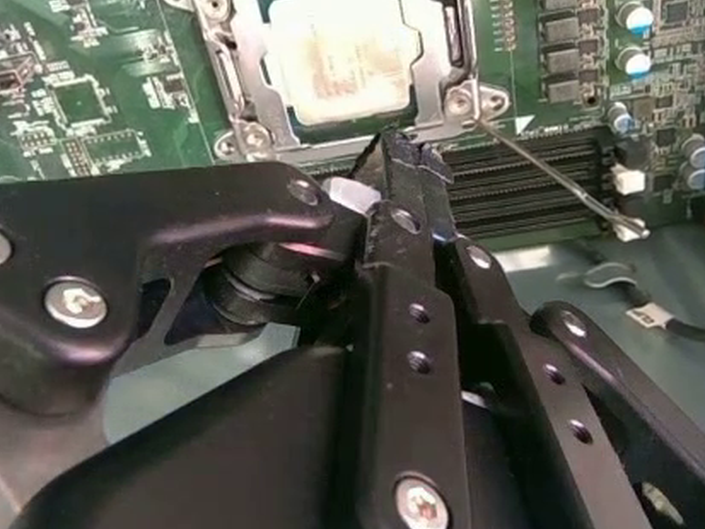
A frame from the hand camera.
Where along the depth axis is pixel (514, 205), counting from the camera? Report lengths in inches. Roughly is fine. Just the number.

10

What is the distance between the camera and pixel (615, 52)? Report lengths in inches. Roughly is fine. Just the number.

8

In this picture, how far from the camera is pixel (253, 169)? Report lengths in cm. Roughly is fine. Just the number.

11

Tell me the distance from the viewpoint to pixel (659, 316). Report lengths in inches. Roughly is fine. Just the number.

9

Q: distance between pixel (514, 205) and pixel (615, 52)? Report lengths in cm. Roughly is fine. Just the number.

6

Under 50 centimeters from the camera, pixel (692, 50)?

Yep.

